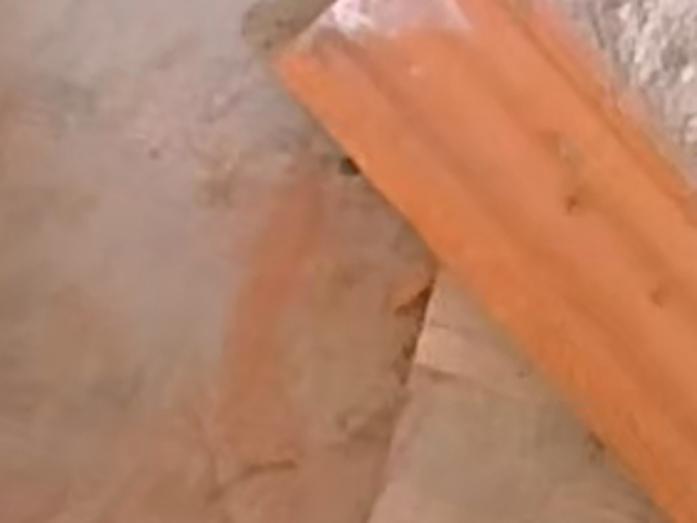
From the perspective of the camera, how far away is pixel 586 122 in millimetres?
393

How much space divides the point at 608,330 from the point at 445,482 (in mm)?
56

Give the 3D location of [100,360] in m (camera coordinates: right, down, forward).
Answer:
(-0.064, 0.026, 0.448)

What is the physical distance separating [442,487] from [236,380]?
6.3 cm

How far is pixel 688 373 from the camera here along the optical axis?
15.45 inches

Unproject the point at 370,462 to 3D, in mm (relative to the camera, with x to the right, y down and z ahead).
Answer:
(6, 51, 434)

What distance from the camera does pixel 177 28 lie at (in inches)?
17.30

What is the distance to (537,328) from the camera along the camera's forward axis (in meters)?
0.40

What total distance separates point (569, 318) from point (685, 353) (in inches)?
1.12

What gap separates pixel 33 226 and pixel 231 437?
76 mm

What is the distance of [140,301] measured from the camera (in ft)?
1.46

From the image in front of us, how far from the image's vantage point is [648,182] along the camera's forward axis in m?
0.39

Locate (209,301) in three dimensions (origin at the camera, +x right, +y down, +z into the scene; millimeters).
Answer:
(-36, 10, 442)

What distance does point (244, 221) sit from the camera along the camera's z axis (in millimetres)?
440

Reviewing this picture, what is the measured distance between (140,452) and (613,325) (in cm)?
13.1

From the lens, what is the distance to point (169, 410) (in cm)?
44.4

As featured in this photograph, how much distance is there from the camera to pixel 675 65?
405mm

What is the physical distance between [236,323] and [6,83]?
8.6cm
